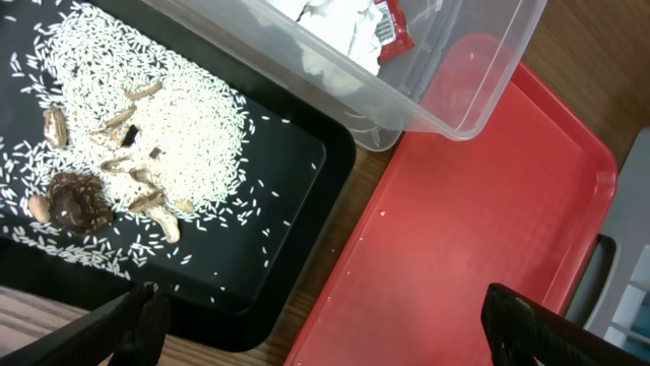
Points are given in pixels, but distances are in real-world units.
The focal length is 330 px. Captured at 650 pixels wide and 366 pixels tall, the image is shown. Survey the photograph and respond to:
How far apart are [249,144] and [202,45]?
7.9cm

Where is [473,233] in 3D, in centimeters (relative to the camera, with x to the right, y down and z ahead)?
(15.8, 5.3, 35.3)

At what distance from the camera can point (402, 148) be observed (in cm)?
31.3

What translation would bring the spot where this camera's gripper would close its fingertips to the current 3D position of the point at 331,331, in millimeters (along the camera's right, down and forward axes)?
(6, 103, 211)

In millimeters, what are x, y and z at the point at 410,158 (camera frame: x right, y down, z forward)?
(81, -25, 318)

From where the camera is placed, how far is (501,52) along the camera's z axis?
226mm

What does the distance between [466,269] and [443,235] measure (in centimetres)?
5.2

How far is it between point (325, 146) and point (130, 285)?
0.612ft

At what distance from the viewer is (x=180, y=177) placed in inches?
9.76

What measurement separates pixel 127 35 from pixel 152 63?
0.024 metres

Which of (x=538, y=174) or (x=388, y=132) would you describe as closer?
(x=388, y=132)

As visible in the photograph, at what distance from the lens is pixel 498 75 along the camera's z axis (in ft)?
0.723

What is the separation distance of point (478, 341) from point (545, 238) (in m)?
0.146

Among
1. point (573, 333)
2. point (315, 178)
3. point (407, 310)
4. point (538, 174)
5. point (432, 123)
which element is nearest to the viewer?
point (573, 333)

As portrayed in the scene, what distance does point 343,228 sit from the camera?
30.4 cm

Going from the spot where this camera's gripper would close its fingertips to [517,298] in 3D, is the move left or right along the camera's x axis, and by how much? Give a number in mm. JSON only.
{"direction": "right", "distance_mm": 48}

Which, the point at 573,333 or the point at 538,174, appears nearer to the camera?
the point at 573,333

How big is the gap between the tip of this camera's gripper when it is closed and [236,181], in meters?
0.187

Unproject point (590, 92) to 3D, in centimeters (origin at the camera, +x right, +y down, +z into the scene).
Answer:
(32.5, -11.4, 40.1)

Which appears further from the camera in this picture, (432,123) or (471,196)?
(471,196)

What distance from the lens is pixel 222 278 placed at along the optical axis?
269mm

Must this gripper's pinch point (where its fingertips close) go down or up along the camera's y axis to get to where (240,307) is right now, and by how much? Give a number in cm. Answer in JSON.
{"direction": "down", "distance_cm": 7.0}

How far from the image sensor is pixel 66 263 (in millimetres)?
231

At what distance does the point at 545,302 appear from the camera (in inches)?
15.68

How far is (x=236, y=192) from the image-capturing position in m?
0.265

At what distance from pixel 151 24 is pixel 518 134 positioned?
1.196 ft

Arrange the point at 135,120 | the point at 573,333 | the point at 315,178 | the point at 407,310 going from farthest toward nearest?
the point at 407,310, the point at 315,178, the point at 135,120, the point at 573,333
